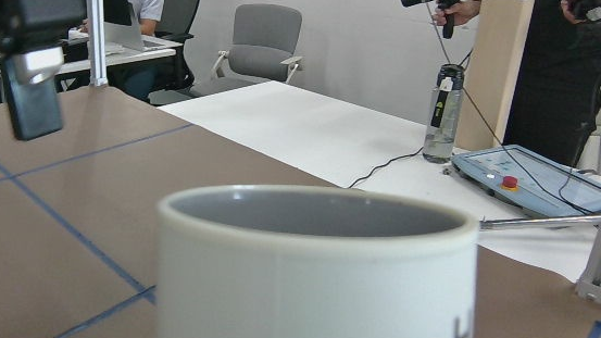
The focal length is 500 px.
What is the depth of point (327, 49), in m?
3.113
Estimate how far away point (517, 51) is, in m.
1.221
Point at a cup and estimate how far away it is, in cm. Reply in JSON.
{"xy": [288, 283], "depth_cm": 10.9}
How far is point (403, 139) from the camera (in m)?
1.380
